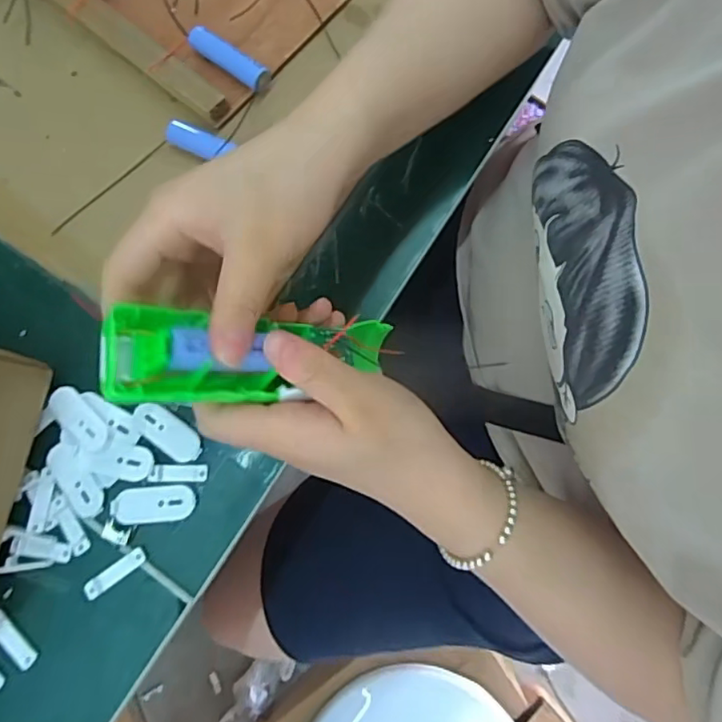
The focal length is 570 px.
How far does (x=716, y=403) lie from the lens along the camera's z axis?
8.92 inches

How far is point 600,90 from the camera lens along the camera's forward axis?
258 millimetres

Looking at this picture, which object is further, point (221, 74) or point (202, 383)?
point (221, 74)

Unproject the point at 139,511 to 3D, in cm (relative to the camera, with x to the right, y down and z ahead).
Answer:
(-13.5, 8.5, 37.8)

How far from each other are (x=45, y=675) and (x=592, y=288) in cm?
37.1

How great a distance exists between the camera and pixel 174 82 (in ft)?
1.24

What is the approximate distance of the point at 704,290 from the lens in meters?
0.22

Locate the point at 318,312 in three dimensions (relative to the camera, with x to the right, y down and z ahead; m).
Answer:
(-0.023, -0.031, 0.316)

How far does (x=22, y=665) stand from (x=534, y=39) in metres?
0.48

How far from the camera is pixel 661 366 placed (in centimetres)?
24.5

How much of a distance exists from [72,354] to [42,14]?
0.27 m

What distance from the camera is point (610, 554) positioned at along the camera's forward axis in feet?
1.09

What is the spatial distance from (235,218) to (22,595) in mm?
276

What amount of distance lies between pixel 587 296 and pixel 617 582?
159 mm

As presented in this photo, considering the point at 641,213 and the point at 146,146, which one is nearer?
the point at 641,213

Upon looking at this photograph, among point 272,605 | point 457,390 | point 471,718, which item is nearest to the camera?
point 457,390

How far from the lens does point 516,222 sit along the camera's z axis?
421mm

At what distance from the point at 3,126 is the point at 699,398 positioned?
47.8cm

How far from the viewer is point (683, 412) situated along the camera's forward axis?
239 mm

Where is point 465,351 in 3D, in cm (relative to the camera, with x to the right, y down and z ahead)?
(8.4, -1.3, 45.6)

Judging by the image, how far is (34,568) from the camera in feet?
1.23

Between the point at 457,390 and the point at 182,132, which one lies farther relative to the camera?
the point at 457,390

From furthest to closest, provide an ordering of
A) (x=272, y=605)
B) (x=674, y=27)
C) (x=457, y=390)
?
(x=272, y=605) > (x=457, y=390) > (x=674, y=27)
